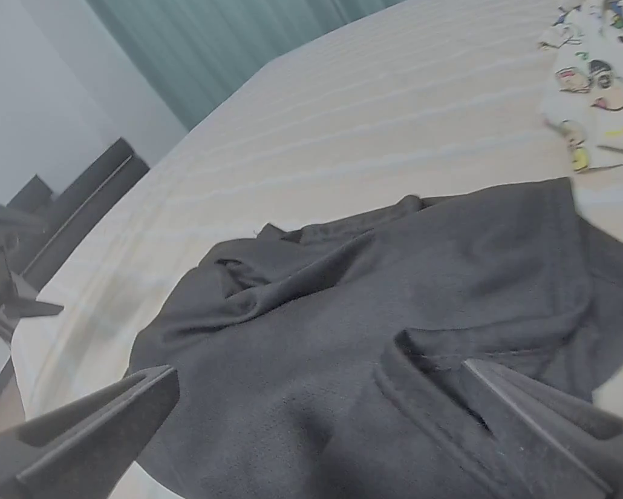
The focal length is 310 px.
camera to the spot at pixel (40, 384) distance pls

It's about 34.1 centimetres away.

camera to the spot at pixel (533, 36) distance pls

It's about 29.2 centimetres away.

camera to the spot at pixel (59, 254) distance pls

It's about 168.4 centimetres away.

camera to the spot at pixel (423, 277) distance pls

It's about 14.8 centimetres away.

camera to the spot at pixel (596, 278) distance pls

It's about 10.7 centimetres away.

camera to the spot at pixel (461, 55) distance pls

It's about 35.2 centimetres away.

